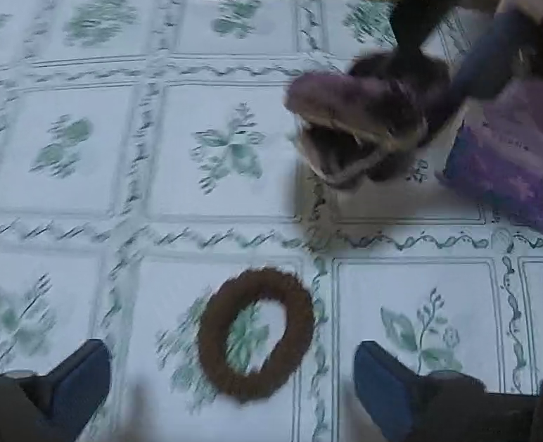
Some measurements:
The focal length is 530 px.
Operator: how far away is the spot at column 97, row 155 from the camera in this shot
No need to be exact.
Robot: About 10 in
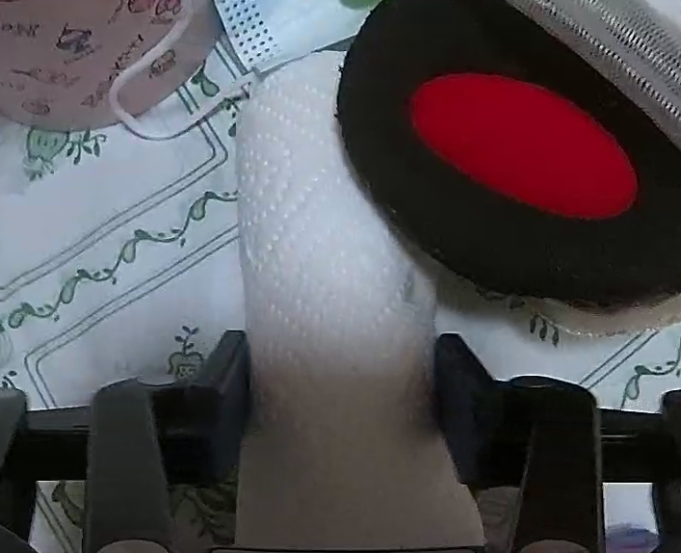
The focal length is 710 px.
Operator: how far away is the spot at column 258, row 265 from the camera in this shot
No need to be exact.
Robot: About 5 in
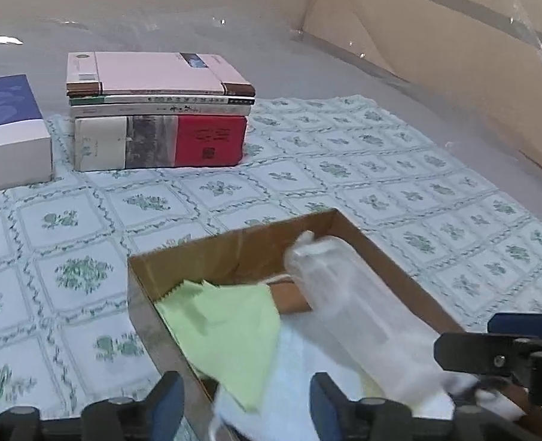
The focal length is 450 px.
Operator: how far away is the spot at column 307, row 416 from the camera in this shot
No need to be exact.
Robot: About 10 in
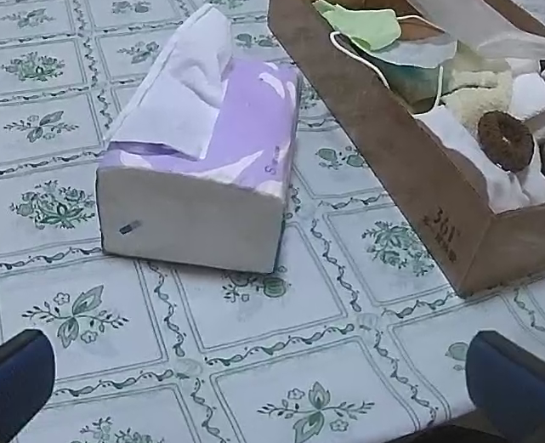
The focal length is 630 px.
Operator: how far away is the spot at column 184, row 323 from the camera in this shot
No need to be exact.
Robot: About 13 in
